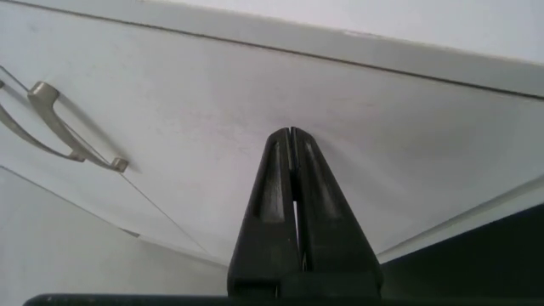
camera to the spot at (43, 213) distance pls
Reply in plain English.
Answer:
It's 0.912m away.
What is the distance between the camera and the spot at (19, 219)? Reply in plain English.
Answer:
Estimated at 0.906m.
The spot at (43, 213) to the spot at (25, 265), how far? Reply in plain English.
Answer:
That's roughly 0.159m.
